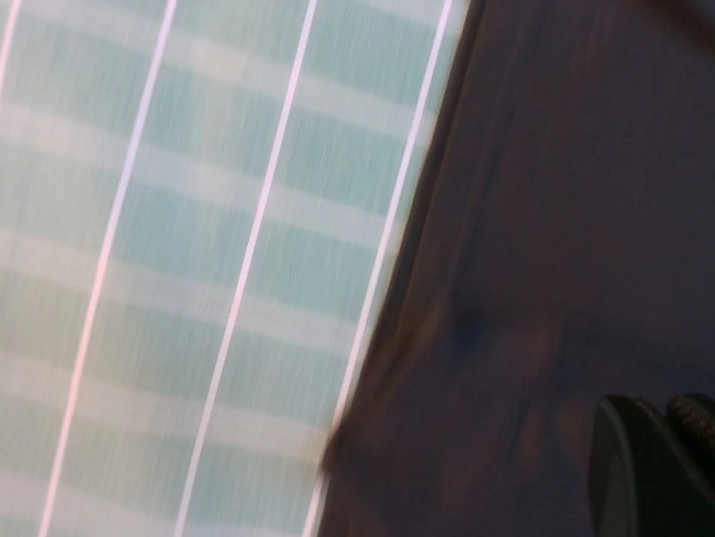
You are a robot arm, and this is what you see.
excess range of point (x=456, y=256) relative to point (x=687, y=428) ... 15.2 centimetres.
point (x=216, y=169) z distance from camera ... 24.7 centimetres.
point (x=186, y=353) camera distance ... 25.0 centimetres.
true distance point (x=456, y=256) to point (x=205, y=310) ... 9.5 centimetres.
